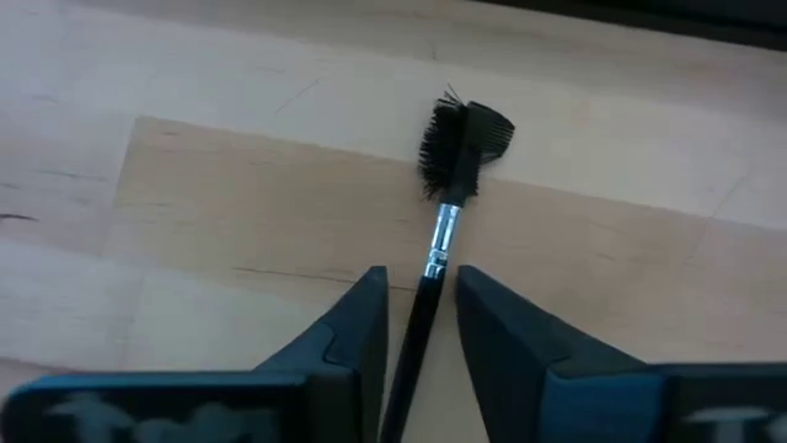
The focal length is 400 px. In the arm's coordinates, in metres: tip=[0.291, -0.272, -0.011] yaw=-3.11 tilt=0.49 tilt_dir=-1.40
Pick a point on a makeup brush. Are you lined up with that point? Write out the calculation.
Makeup brush: at (445, 211)
Going straight down, the gripper lands at: (430, 287)
Offset right in the picture ≈ 0.005 m
Offset up in the picture ≈ 0.021 m
Picture right, in the arm's axes = (cos(yaw), sin(yaw)) = (cos(-3.11), sin(-3.11)) = (-1.000, -0.032)
Picture up, in the arm's axes = (-sin(yaw), cos(yaw)) = (0.032, -1.000)
Move = offset right × picture right + offset up × picture up = 0.005 × (-1.000, -0.032) + 0.021 × (0.032, -1.000) = (-0.004, -0.021) m
New position = tip + move = (0.291, -0.272) + (-0.004, -0.021) = (0.287, -0.293) m
Distance to move = √((-0.004)² + (-0.021)²) = 0.021 m
Lined up (within 0.02 m)? 0.021 ≥ 0.02, so no
